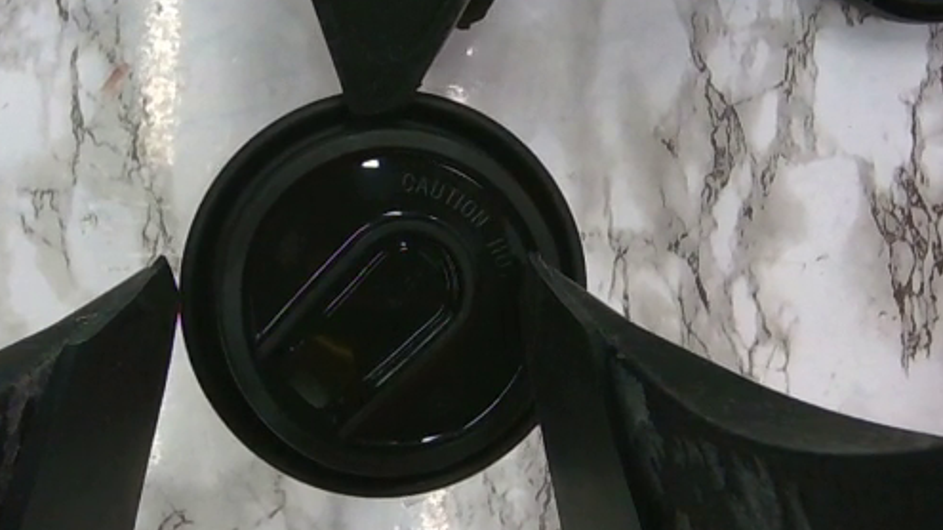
Q: What is the distance between the camera and the black lid at (353, 275) in cm? Answer in a sentence.
A: The camera is separated from the black lid at (353, 275) by 14.8cm.
